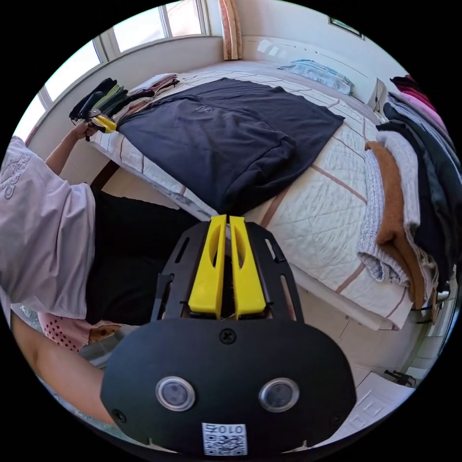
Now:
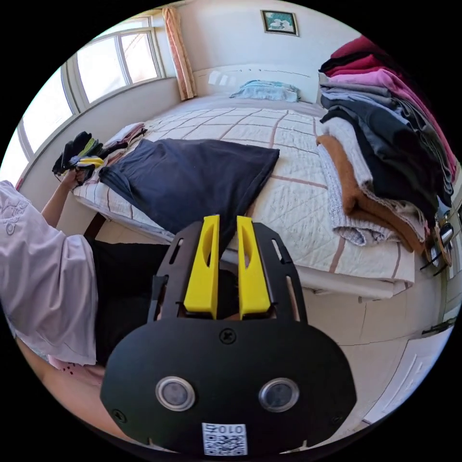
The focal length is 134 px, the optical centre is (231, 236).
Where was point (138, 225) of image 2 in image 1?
[148, 181]
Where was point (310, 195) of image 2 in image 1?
[347, 204]
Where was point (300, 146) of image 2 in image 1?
[347, 142]
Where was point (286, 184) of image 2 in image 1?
[326, 181]
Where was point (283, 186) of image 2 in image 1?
[323, 182]
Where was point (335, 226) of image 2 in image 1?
[361, 250]
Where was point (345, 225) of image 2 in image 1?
[372, 253]
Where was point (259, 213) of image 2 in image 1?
[287, 206]
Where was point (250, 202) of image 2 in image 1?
[280, 190]
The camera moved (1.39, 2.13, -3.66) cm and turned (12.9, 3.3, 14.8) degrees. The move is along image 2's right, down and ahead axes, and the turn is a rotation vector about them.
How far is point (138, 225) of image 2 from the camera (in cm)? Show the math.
Match in image 1: (148, 181)
Lens distortion: too large to triangulate
Depth by eye ≈ 35.9 cm
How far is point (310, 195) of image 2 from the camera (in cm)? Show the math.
Match in image 1: (347, 204)
Lens distortion: too large to triangulate
Depth by eye ≈ 23.0 cm
